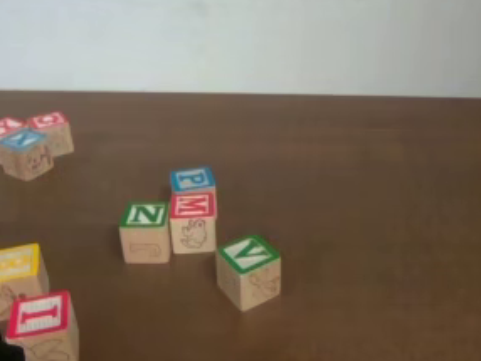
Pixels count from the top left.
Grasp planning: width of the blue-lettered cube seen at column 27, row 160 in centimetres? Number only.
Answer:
4.1
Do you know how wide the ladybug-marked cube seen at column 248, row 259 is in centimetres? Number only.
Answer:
4.3
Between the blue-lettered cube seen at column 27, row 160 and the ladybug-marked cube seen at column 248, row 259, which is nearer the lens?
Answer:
ladybug-marked cube
